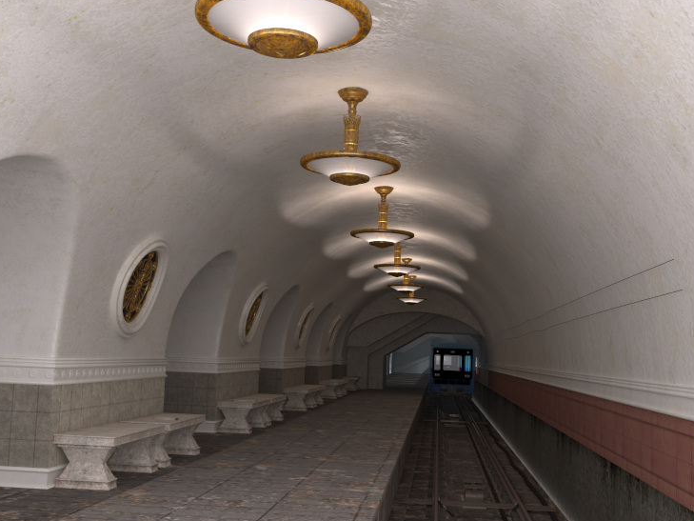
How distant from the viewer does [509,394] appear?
22609 millimetres

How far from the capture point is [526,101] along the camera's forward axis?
281 inches

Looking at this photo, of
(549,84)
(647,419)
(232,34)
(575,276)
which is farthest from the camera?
(575,276)

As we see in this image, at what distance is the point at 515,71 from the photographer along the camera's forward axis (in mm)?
6675

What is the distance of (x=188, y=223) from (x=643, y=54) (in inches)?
259

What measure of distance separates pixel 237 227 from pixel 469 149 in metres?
3.89

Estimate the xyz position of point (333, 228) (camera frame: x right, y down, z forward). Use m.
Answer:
(-0.25, -0.61, 16.05)

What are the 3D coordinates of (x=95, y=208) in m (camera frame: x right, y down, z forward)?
(-2.37, -0.49, 7.98)

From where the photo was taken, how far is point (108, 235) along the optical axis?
8546 mm

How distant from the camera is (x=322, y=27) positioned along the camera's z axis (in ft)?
15.4

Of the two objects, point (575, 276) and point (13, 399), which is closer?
point (13, 399)

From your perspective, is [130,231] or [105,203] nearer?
[105,203]

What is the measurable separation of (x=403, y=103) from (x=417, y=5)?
2539 millimetres

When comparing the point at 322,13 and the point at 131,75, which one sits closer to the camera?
the point at 322,13

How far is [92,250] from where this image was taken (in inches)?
330

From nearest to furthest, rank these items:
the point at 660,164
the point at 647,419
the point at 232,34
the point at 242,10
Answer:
1. the point at 242,10
2. the point at 232,34
3. the point at 660,164
4. the point at 647,419

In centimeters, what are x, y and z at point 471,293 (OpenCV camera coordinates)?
(379, 102, 2561)

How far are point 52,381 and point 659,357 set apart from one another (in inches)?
220

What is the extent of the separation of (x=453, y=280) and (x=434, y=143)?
51.6 ft

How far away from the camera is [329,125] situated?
9704 mm

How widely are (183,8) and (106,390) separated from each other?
15.7ft

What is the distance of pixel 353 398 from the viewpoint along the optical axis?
26.2 metres

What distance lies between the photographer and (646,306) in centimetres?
751
